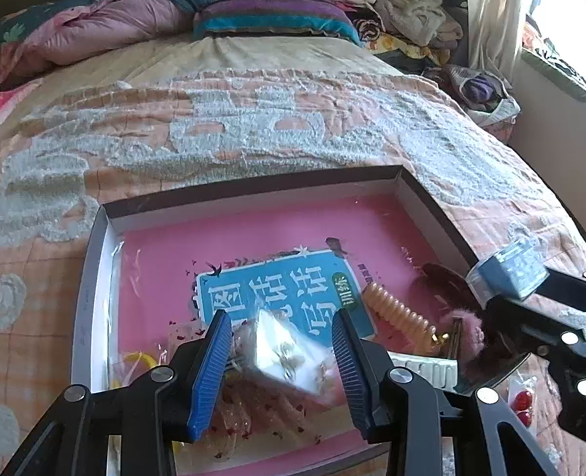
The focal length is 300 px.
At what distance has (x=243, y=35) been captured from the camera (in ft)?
2.87

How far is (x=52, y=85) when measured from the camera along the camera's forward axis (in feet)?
1.99

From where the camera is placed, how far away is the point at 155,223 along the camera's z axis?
0.828 feet

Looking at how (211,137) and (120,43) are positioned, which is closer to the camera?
(211,137)

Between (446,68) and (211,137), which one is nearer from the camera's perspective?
(211,137)

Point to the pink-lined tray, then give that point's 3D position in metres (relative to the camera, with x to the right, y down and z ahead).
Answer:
(86, 296), at (-0.145, 0.041, 0.172)

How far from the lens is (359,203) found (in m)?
0.30

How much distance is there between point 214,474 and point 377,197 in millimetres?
288

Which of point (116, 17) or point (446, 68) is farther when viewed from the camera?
point (446, 68)

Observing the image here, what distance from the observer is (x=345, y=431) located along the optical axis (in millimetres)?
158

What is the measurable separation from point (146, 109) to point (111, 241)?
29.9 centimetres

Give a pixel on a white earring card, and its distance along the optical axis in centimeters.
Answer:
(288, 360), 15.3 centimeters

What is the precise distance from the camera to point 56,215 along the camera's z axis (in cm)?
25.7

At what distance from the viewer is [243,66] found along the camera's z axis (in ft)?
1.99

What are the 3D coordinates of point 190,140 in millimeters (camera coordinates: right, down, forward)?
(-134, -130, 366)

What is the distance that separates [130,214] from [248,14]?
0.96 metres

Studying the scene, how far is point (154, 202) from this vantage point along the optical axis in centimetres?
24.4

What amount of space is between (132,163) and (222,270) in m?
0.18

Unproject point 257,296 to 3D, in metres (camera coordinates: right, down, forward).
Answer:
(-0.026, 0.044, 0.219)
